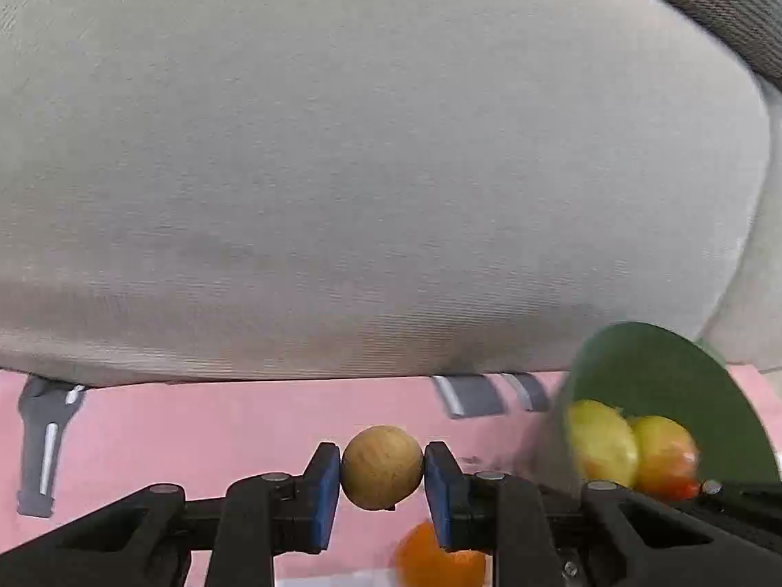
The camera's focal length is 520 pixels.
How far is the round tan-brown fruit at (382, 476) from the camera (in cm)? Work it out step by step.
True size ≈ 2.3 cm
Endpoints: (382, 425), (382, 510)
Size in the image = 510 − 425 = 85 px
Distance from the camera = focal length × true size / size in the image = 520 × 2.3 / 85 = 14.1 cm
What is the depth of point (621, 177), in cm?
33.1
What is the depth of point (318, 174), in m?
0.268
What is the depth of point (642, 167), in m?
0.332
